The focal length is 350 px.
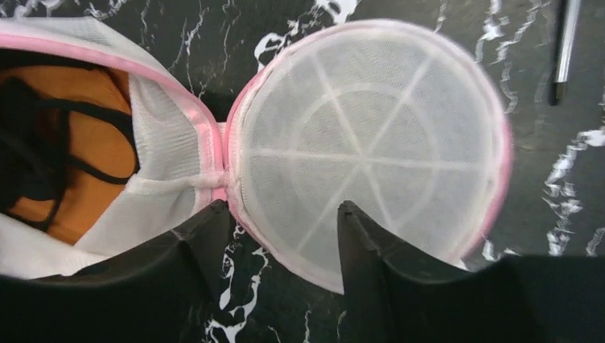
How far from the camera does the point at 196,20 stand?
24.1 cm

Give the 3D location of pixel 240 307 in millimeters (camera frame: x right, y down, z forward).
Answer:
(-42, 92, 237)

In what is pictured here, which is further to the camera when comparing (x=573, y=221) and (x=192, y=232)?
(x=573, y=221)

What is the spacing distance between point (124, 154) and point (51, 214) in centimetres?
6.3

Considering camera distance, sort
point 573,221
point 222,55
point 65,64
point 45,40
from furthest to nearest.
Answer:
point 222,55 → point 573,221 → point 65,64 → point 45,40

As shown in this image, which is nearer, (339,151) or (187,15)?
(339,151)

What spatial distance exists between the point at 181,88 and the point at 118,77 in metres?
0.030

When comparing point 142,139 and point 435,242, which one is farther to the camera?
point 435,242

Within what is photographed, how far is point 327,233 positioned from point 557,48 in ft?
0.548

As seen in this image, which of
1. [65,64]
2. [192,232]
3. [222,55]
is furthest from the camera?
[222,55]

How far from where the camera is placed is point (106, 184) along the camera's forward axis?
0.201 m

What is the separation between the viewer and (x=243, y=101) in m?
0.201

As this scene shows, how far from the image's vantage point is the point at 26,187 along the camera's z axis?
192 millimetres

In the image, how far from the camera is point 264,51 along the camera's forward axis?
9.05 inches

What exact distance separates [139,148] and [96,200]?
0.058 metres

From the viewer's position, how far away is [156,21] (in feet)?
0.813

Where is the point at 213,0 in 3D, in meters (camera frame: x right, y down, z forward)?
(-0.061, -0.118, 0.237)

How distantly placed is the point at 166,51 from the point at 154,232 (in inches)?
5.14

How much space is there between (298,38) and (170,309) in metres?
0.190

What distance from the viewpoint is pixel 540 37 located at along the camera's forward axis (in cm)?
19.3

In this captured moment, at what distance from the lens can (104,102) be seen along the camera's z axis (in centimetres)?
17.2

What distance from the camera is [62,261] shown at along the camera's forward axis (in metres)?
0.194

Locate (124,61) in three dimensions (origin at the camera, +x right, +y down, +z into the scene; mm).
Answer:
(-77, -48, 149)
